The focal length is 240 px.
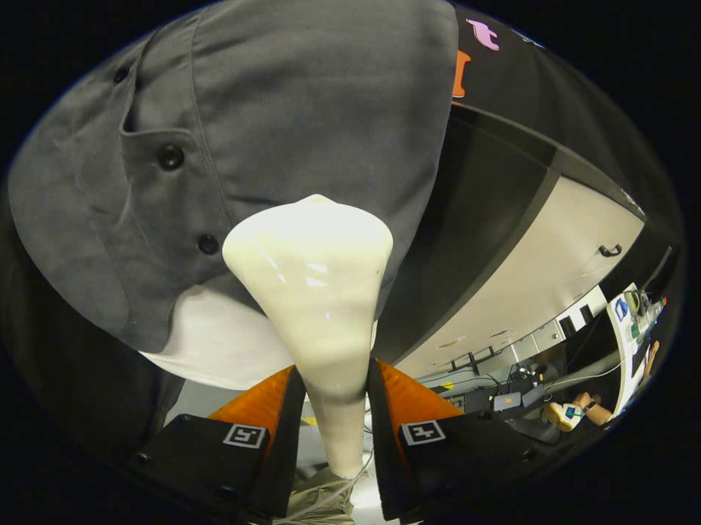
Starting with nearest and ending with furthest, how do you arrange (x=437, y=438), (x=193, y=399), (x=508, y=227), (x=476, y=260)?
(x=437, y=438), (x=508, y=227), (x=476, y=260), (x=193, y=399)

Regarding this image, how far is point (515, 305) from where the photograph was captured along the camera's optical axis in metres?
0.264

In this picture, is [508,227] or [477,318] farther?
[477,318]

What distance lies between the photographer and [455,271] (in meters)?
0.207

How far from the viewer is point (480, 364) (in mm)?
1045

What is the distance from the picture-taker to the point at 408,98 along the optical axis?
0.363 ft

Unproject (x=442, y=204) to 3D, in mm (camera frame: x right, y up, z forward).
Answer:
(80, 58, 193)

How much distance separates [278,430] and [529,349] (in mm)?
1061

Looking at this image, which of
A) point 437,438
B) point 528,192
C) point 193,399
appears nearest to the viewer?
point 437,438

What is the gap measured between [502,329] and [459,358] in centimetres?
29.8

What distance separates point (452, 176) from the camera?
167mm

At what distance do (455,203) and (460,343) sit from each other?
329mm

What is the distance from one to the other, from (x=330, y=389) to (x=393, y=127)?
18.4cm

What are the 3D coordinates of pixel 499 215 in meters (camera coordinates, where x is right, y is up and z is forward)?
(0.102, 0.038, 0.138)

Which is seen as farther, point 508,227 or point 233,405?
point 508,227

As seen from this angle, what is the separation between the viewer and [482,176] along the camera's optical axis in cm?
13.8

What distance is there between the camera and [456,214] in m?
0.181

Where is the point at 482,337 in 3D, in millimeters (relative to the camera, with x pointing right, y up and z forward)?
(261, -163, 397)

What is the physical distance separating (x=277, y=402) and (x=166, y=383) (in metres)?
1.049

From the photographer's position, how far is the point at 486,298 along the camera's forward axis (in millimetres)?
215

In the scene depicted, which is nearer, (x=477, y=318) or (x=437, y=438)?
(x=437, y=438)

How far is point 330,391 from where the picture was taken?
11.4cm
